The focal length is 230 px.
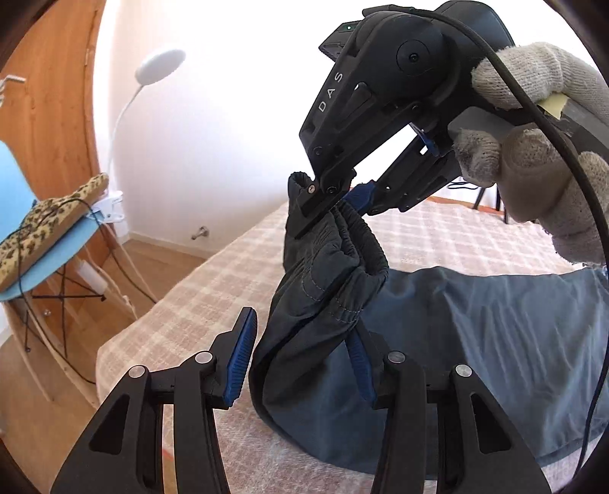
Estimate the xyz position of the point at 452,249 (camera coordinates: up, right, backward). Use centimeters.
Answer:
(0.5, 21.7, -28.5)

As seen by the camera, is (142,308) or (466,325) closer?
(466,325)

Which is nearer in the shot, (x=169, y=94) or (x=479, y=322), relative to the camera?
(x=479, y=322)

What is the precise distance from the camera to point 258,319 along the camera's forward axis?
0.663 feet

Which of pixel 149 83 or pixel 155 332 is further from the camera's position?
pixel 149 83

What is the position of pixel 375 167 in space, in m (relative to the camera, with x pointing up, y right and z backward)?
(0.225, 0.196, -0.567)

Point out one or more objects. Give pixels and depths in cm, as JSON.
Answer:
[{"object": "elastic waistband", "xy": [365, 243], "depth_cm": 10.5}, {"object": "pants", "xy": [495, 323], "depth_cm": 15.1}]

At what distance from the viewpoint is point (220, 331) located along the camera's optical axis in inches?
7.44

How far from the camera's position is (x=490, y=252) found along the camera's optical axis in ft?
0.886

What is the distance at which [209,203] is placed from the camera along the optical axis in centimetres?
82.8

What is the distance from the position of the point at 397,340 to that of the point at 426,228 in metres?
0.260

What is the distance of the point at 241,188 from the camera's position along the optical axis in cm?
74.7

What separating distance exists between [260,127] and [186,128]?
1.038ft

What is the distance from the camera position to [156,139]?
0.762 metres

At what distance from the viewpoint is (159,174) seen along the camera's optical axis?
850mm

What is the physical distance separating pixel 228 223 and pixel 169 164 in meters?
0.372

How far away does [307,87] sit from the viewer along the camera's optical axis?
516 mm

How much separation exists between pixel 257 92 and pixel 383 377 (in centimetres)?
72.7
